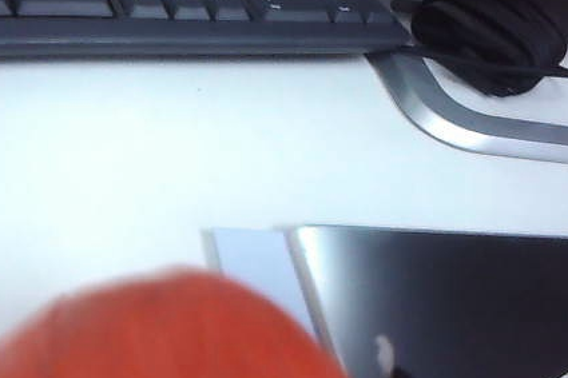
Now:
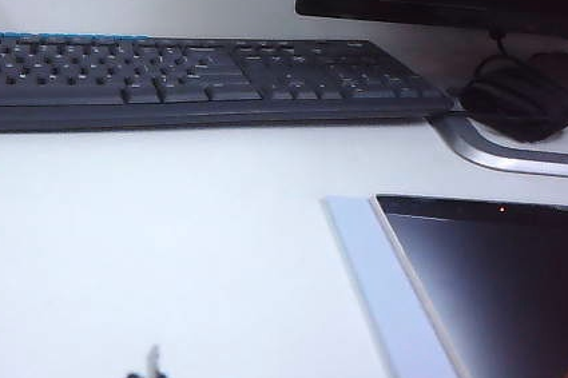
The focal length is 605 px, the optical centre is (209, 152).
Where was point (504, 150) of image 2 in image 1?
[474, 118]
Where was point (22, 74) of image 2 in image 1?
out of view
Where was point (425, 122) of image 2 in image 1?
[364, 61]
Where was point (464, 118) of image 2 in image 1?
[419, 58]
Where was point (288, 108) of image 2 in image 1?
[157, 36]
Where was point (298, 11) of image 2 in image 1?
out of view
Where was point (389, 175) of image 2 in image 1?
[319, 170]
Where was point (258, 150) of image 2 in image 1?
[101, 114]
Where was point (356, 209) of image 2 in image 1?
[261, 249]
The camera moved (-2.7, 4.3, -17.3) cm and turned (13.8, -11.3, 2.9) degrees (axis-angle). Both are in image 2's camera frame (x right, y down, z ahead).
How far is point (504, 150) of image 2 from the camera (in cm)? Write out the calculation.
Same point in image 1: (474, 118)
Lens distortion: small
Without the rotation = (474, 118) rotated by (-13.8, 11.3, -2.9) degrees = (639, 252)
Disparity in x = 639 - 504 = 135 px
Pixels from centre = 639 - 209 = 430 px
Depth = (focal length · move right - pixels from centre · move ahead) / disparity = (605 · (-2.7) - 430 · (-17.3)) / 135 = (-1633.5 - (-7439)) / 135 = 5805.5 / 135 = 43.0 cm
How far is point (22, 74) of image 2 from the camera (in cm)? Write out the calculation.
Same point in image 1: out of view, so can't triangulate
Depth ≈ 41.7 cm
